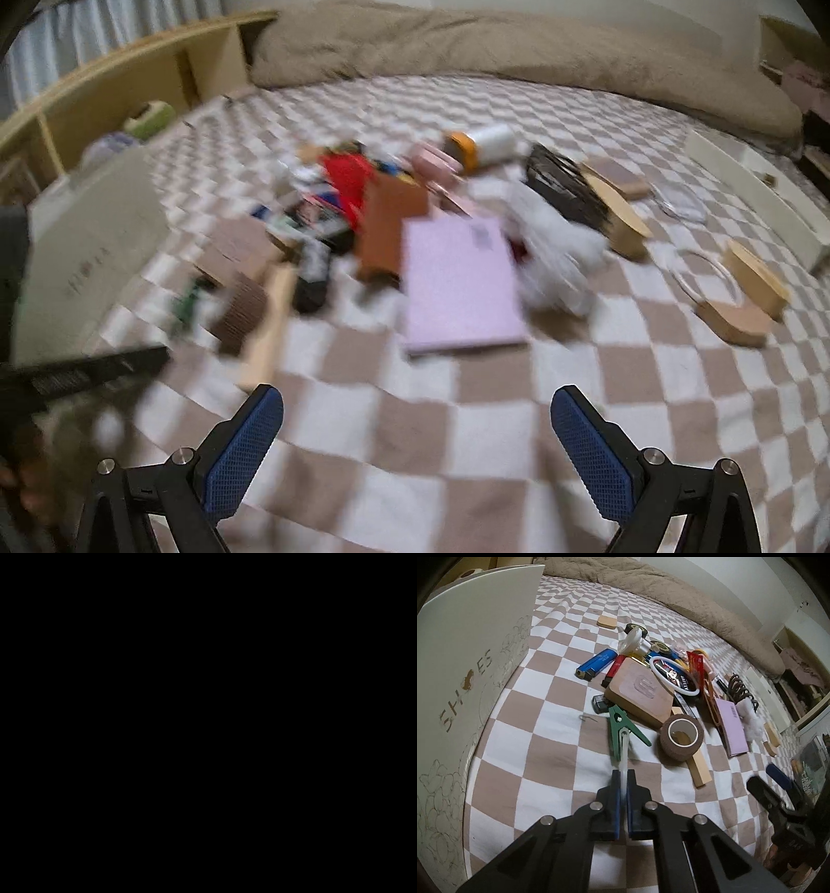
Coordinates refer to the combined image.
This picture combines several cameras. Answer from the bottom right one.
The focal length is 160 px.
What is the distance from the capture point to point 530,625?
0.412ft

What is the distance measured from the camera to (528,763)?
0.103 m

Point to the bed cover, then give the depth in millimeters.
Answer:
(551, 702), 139 millimeters

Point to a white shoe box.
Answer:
(468, 642)

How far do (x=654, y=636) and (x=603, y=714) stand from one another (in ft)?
0.928

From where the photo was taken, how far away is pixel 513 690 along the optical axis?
12.8 centimetres

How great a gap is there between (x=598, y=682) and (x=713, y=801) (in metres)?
0.192

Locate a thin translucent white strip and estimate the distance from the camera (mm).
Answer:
(624, 753), 126 mm

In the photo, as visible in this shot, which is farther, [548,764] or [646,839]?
[548,764]

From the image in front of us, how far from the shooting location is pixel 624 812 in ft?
0.350

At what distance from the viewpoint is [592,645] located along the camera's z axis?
0.218 metres

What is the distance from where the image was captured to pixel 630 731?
0.142 meters

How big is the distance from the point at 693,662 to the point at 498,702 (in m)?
0.263

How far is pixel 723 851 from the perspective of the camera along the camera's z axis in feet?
0.140

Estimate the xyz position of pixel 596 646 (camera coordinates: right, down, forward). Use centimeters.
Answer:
(-4.0, -14.0, 22.1)

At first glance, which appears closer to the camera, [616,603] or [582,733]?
[582,733]

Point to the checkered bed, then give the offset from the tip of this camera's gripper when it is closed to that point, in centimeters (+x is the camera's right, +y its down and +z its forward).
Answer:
(541,738), offset (-6.5, -3.2, -1.3)

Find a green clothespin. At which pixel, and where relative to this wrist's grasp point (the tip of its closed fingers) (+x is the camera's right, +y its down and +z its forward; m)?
(617, 726), offset (-0.004, -0.041, 0.009)

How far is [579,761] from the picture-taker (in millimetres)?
121

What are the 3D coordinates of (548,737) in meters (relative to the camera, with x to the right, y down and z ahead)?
(-0.061, 0.002, 0.121)

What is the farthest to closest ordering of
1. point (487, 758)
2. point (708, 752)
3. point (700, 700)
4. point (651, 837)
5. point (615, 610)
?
point (615, 610)
point (700, 700)
point (708, 752)
point (487, 758)
point (651, 837)

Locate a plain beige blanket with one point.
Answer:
(649,585)

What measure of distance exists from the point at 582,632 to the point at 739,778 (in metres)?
0.348
